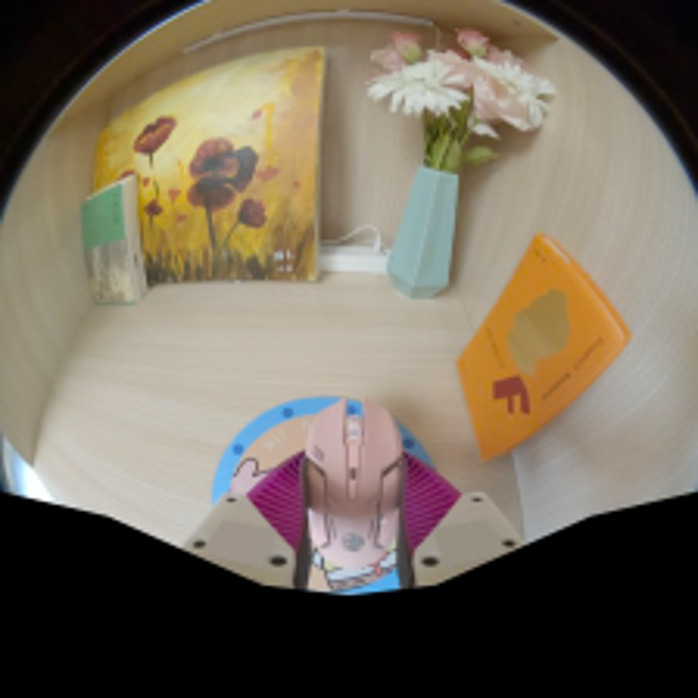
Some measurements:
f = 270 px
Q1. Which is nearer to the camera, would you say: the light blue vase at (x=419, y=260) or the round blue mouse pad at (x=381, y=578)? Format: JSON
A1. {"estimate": "round blue mouse pad"}

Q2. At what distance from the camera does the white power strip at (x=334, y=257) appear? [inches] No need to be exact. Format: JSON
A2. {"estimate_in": 17}

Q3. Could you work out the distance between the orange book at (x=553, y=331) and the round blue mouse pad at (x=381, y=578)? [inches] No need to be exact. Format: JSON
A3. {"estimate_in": 10}

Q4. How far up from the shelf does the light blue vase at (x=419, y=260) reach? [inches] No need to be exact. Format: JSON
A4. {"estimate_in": 8}

